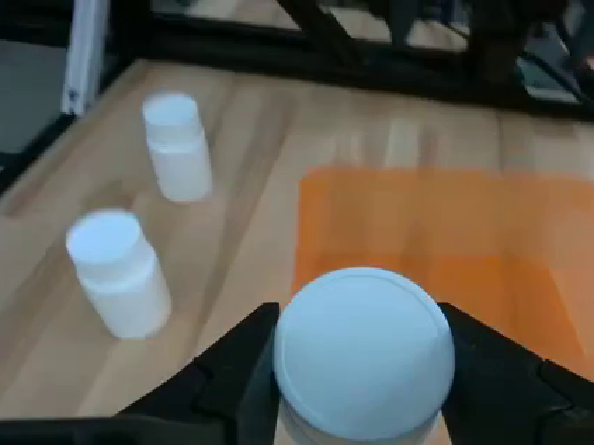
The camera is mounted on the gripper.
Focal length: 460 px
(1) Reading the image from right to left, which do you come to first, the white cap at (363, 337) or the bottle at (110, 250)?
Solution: The white cap
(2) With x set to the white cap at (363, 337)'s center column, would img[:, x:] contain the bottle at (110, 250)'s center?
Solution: No
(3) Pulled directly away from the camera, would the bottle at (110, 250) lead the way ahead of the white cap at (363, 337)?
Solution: Yes
